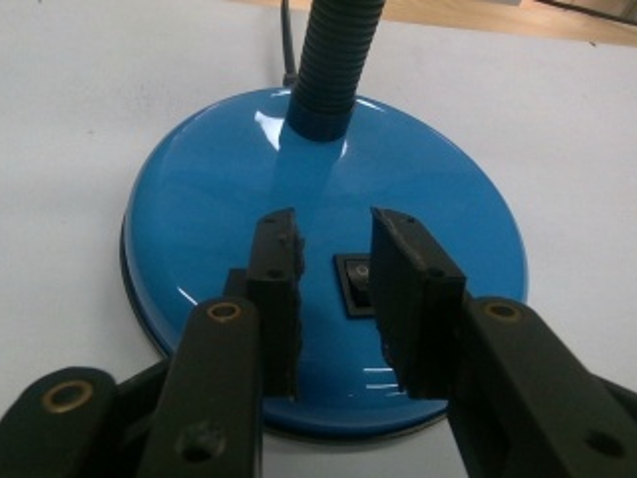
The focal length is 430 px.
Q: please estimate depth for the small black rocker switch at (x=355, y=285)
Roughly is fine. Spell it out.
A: Twelve centimetres.
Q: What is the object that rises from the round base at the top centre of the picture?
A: It is a black, ribbed, flexible-looking neck.
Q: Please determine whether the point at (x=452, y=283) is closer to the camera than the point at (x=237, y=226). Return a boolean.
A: True
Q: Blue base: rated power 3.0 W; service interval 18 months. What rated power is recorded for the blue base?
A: The recorded rated power of the blue base is 3.0 W.
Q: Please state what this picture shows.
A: The picture shows the black jaws of a gripper positioned over a glossy blue round base with a black switch and a ribbed black neck.
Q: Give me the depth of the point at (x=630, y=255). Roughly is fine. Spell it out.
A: Nineteen centimetres.
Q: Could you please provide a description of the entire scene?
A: A glossy blue circular base, resembling that of a desk lamp, rests on a white surface, with a ribbed black neck rising from it and a dark cable behind. Two black gripper jaws extend from the bottom of the view over the base, close to a small black switch. A strip of wood-coloured surface is visible along the top edge.
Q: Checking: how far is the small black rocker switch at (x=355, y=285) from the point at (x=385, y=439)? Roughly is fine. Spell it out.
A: Four centimetres.
